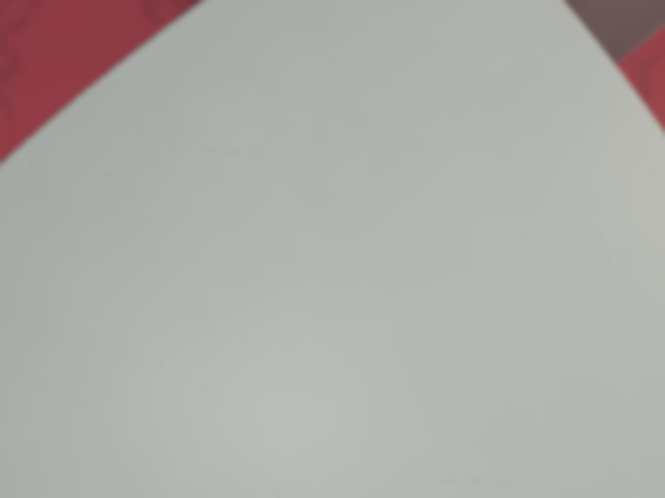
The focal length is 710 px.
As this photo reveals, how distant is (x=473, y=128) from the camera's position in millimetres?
295

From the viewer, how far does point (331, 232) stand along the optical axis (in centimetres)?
29.1

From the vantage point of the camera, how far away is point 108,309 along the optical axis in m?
0.288

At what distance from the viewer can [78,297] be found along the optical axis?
28.8 centimetres

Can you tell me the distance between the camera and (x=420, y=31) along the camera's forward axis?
297mm

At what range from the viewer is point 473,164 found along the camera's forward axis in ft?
0.963

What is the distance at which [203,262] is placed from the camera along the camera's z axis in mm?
290
